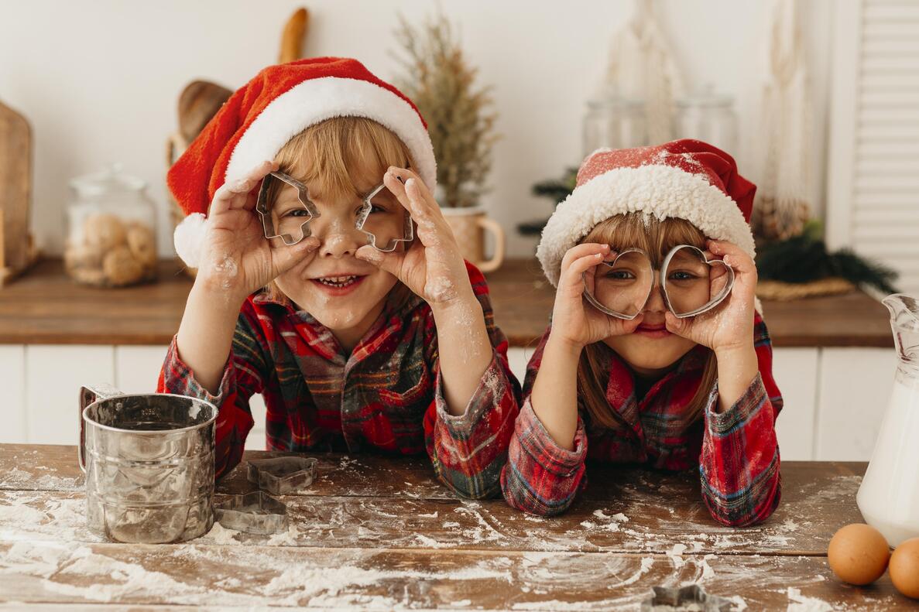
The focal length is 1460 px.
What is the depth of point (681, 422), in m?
1.351
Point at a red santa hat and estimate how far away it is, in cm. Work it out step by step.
Position in the image: (280, 123)
Endpoints: (166, 180), (392, 87)
Size in pixels = sqrt((392 - 166)^2 + (180 - 87)^2) = 244 px
Actual size ≈ 23.2 cm
Depth = focal length * actual size / size in pixels = 1460 * 23.2 / 244 = 138.8 cm
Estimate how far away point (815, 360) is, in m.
1.986
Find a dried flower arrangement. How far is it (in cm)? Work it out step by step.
Position in the image: (450, 107)
Endpoints: (423, 23), (477, 203)
Size in pixels = sqrt((477 - 423)^2 + (203 - 23)^2) = 188 px
Actual size ≈ 28.9 cm
Depth = focal length * actual size / size in pixels = 1460 * 28.9 / 188 = 224.4 cm
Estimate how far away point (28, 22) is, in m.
2.350
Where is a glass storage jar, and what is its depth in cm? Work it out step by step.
Position in the image: (111, 230)
Endpoints: (108, 169), (113, 285)
Size in pixels = sqrt((113 - 108)^2 + (285 - 169)^2) = 116 px
Actual size ≈ 17.8 cm
Depth = focal length * actual size / size in pixels = 1460 * 17.8 / 116 = 224.0 cm
